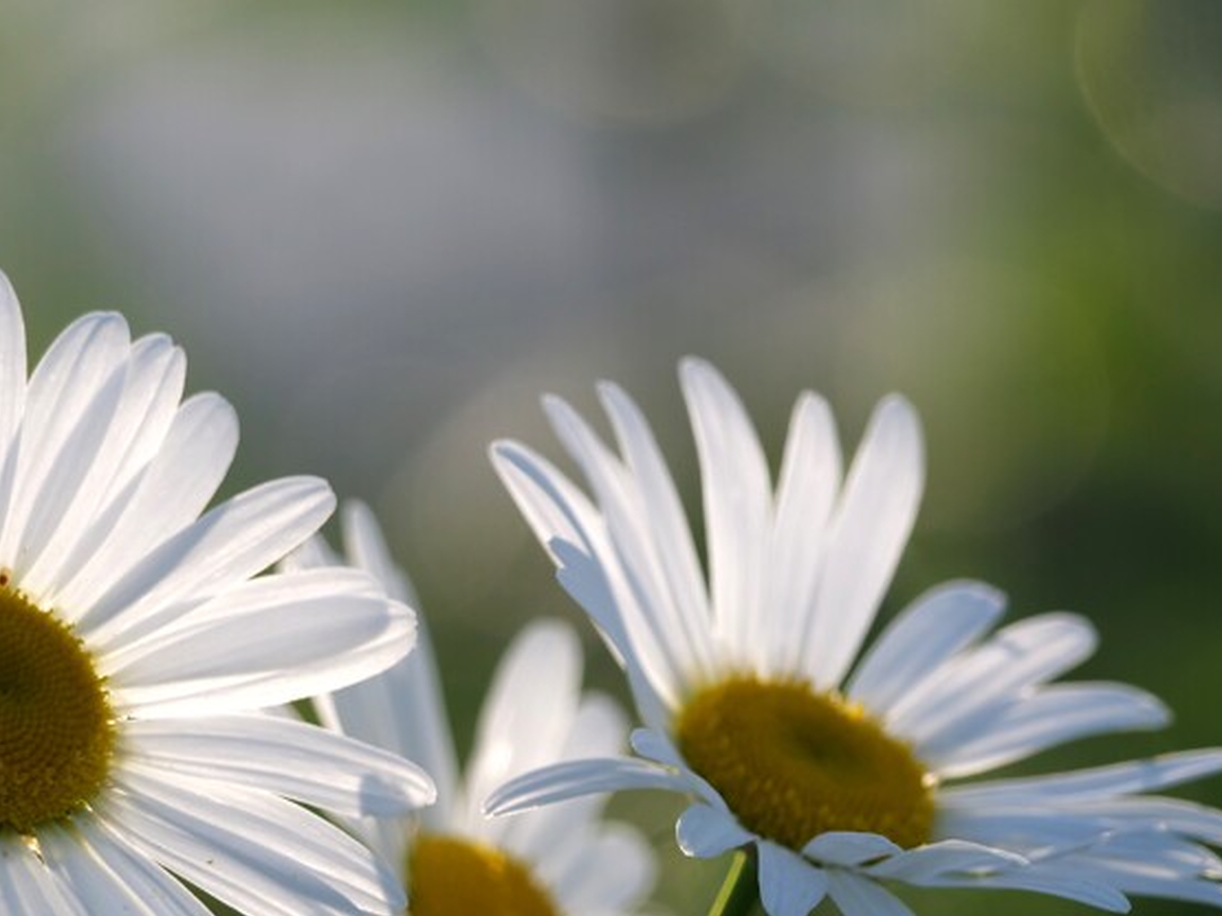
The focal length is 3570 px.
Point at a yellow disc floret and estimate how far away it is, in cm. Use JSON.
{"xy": [802, 762], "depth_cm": 22.0}
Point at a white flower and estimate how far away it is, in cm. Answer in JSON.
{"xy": [5, 685], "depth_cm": 20.1}
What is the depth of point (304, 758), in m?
0.20
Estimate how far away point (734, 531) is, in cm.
23.6
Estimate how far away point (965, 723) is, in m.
0.24
